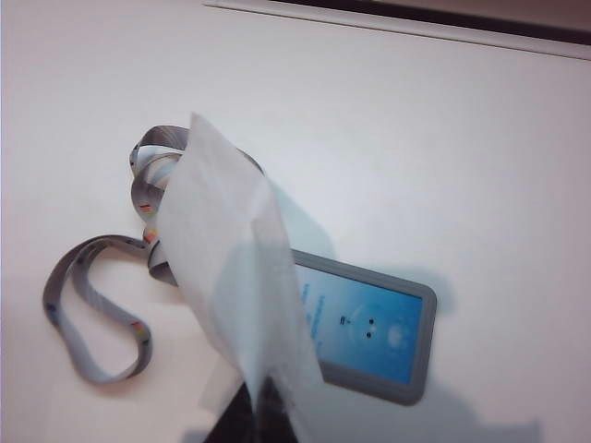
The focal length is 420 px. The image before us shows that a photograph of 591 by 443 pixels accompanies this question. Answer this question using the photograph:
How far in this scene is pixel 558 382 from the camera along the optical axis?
24.3 centimetres

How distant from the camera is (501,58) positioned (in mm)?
331

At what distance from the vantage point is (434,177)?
0.291 meters

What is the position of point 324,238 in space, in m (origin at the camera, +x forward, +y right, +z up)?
(0.272, 0.015, -0.012)

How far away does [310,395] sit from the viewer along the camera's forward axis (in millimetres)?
238

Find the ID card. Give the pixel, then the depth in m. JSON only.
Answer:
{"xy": [370, 327], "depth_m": 0.249}

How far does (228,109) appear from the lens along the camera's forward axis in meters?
0.309

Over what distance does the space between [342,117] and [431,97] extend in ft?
0.231

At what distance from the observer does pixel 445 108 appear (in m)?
0.313

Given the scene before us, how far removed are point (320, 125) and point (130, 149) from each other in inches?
5.33

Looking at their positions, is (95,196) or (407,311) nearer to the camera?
(407,311)

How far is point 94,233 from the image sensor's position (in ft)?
0.888

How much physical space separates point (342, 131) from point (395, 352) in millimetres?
155

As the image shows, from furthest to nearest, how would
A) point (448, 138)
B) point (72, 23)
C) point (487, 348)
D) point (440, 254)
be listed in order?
point (72, 23) > point (448, 138) > point (440, 254) > point (487, 348)

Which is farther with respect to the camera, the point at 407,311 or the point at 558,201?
the point at 558,201

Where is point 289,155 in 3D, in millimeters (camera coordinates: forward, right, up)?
(296, -8, 46)

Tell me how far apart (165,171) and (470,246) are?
0.203 m

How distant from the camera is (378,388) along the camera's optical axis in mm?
238
